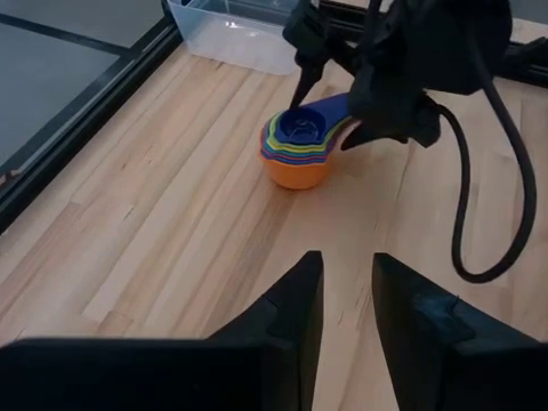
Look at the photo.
Advance the TCP 0.5 meters along its approach direction: would it remain short of the measuring cups located at (300, 144)?
(A) Yes (B) No
B

Are you pointing at the measuring cups located at (300, 144) closely enough that the miss is under 0.019 meters?
(A) No (B) Yes
A

